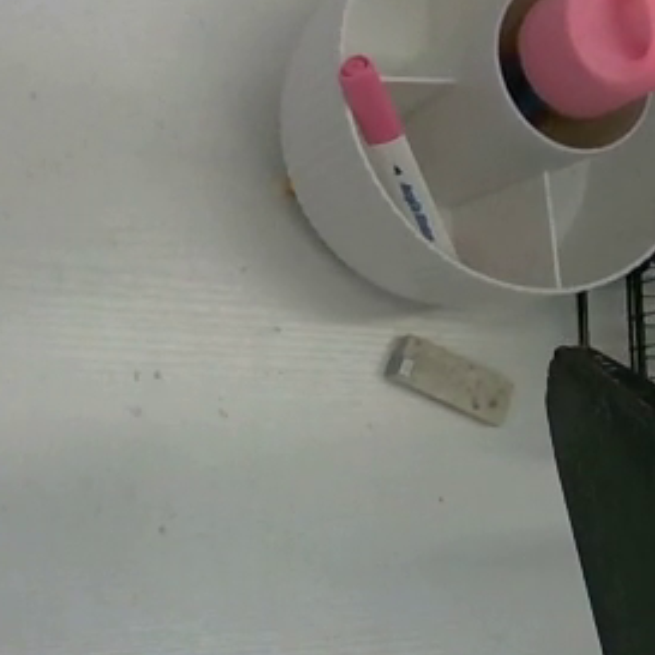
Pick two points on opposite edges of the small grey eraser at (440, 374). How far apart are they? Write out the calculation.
True span ≈ 5.7 cm
Endpoints: (392, 353), (509, 405)
Apparent span = sqrt((509 - 392)^2 + (405 - 353)^2) = 128 px
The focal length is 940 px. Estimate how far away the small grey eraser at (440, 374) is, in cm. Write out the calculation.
Depth = focal length * true span / apparent span = 940 * 5.7 / 128 = 41.9 cm
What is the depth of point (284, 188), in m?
0.392
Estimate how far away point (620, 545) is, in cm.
11.7
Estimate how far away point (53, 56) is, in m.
0.368
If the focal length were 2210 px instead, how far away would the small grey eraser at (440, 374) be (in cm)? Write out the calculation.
Depth = focal length * true span / apparent span = 2210 * 5.7 / 128 = 98.4 cm
